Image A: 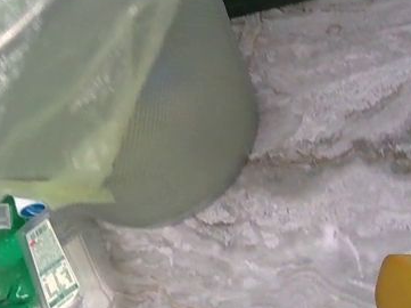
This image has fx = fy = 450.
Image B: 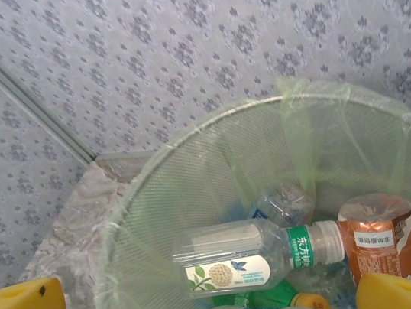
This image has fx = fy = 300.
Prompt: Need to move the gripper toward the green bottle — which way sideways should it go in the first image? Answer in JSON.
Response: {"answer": "left"}

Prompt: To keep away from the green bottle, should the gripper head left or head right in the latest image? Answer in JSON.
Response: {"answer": "left"}

